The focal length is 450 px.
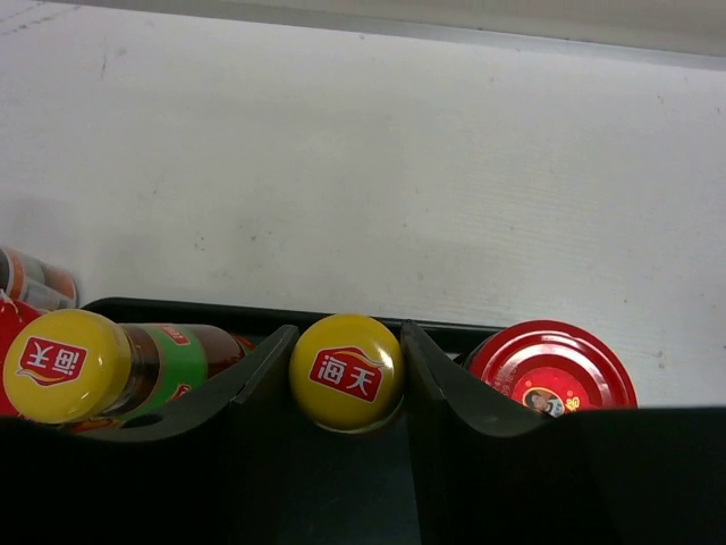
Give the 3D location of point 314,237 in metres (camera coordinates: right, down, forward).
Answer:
(-0.038, -0.029, 0.337)

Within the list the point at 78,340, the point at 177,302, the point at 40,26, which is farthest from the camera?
the point at 40,26

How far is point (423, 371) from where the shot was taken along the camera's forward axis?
0.328ft

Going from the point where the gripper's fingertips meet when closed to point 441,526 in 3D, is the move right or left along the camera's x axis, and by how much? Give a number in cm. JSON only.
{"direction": "right", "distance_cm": 1.8}

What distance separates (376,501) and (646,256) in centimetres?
25.6

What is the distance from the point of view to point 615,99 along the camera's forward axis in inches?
14.04

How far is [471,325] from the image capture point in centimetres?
29.0

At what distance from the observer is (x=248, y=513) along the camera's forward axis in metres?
0.082

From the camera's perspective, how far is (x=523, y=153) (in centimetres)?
34.7

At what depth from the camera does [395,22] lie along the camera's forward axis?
1.289 feet

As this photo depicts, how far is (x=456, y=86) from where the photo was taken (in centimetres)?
36.6

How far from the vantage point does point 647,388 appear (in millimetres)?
297

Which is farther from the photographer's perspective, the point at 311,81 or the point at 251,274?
the point at 311,81

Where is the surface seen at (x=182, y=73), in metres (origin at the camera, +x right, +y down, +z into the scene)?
(-0.158, -0.176, 0.383)

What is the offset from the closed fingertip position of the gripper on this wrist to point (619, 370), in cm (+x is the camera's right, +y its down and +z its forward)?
(10.4, 1.7, 2.3)

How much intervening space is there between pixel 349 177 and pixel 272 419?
0.270 m

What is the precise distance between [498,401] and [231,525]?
0.051m

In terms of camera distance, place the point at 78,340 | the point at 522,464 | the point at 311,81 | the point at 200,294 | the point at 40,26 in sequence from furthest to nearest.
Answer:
the point at 40,26 > the point at 311,81 > the point at 200,294 > the point at 78,340 > the point at 522,464

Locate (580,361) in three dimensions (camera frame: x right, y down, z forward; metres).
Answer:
(0.084, 0.033, 0.173)

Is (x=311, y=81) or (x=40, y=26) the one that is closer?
(x=311, y=81)

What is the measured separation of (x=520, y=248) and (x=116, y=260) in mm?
305

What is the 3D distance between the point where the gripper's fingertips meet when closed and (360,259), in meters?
0.184

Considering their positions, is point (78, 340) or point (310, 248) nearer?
point (78, 340)

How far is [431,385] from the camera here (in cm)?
9.2

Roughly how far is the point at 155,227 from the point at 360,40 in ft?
0.763

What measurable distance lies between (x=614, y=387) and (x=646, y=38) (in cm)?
35.0

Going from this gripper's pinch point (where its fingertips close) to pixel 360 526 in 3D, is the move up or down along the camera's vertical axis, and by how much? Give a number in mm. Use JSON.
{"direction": "down", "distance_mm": 141}
